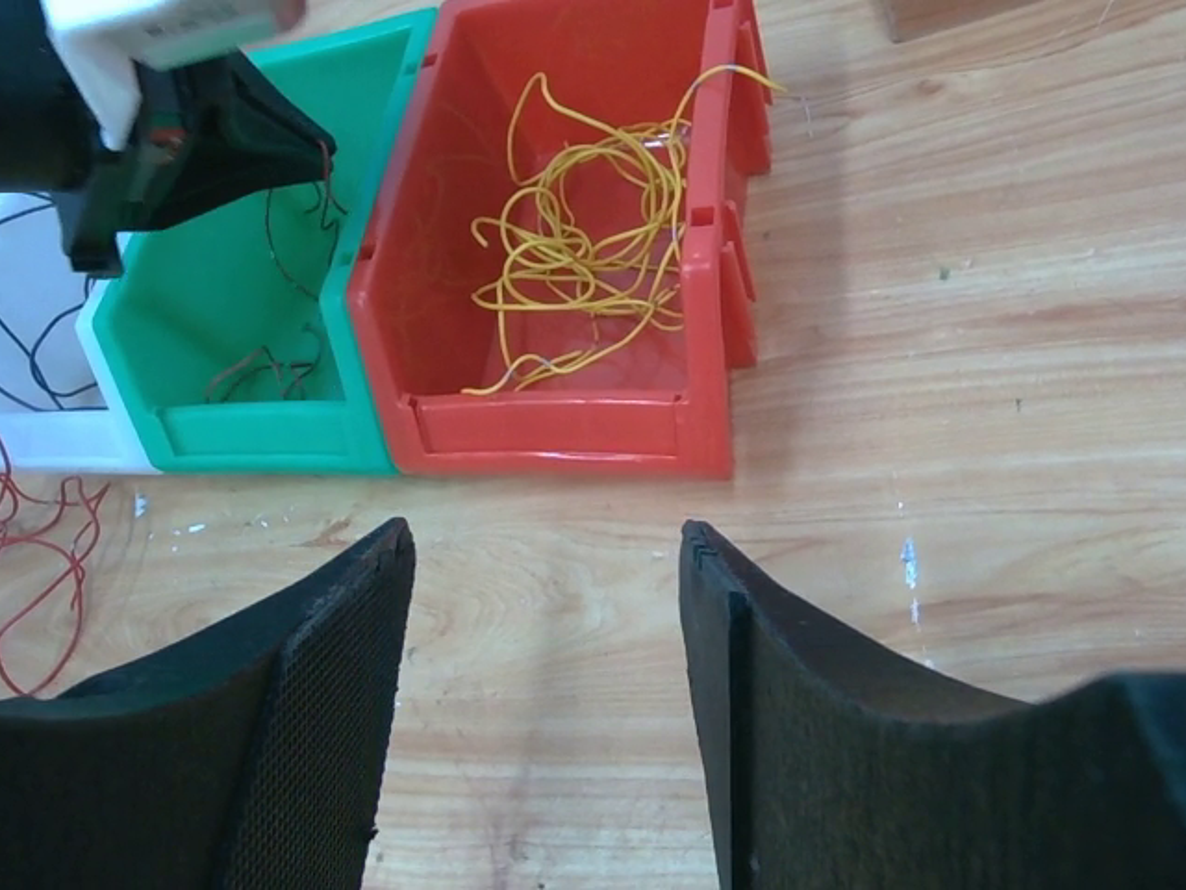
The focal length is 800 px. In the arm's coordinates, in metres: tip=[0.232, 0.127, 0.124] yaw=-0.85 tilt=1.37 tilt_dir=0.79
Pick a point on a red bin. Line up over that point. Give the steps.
Red bin: at (634, 416)
Going straight down, the gripper lands at: (698, 673)
Offset right in the image ≈ -0.004 m
Offset up in the image ≈ 0.069 m
Image right, in the arm's axes = (cos(yaw), sin(yaw)) = (cos(-0.85), sin(-0.85)) = (0.660, -0.751)
Image up, in the arm's axes = (-sin(yaw), cos(yaw)) = (0.751, 0.660)
Move = offset right × image right + offset up × image up = -0.004 × (0.660, -0.751) + 0.069 × (0.751, 0.660) = (0.049, 0.049) m
Goal = tip + move = (0.232, 0.127) + (0.049, 0.049) = (0.281, 0.176) m
Length of the move = √(0.049² + 0.049²) = 0.069 m
Already lined up (within 0.02 m)? 0.069 ≥ 0.02, so no
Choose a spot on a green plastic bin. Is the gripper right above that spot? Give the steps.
Green plastic bin: at (202, 305)
Going straight down, the gripper lands at: (698, 673)
Offset right in the image ≈ -0.195 m
Offset up in the image ≈ 0.162 m
Image right, in the arm's axes = (cos(yaw), sin(yaw)) = (cos(-0.85), sin(-0.85)) = (0.660, -0.751)
Image up, in the arm's axes = (-sin(yaw), cos(yaw)) = (0.751, 0.660)
Move = offset right × image right + offset up × image up = -0.195 × (0.660, -0.751) + 0.162 × (0.751, 0.660) = (-0.007, 0.253) m
Goal = tip + move = (0.232, 0.127) + (-0.007, 0.253) = (0.225, 0.380) m
Length of the move = √((-0.007)² + 0.253²) = 0.253 m
Lined up (within 0.02 m)? 0.253 ≥ 0.02, so no
